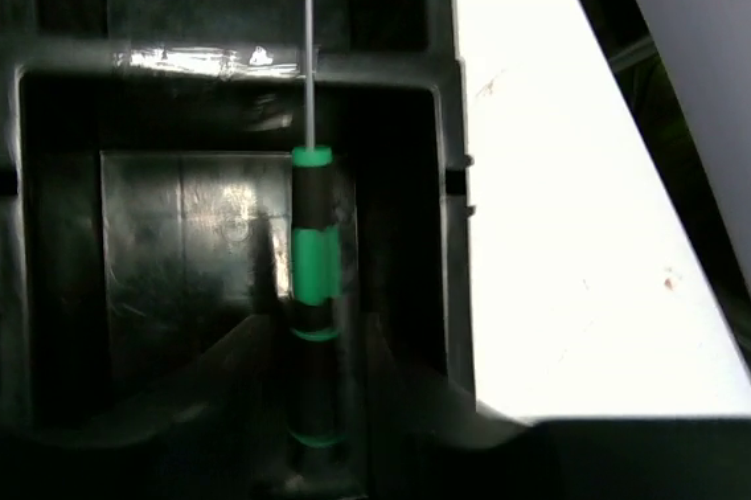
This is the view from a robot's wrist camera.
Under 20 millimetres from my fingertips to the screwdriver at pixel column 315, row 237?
No.
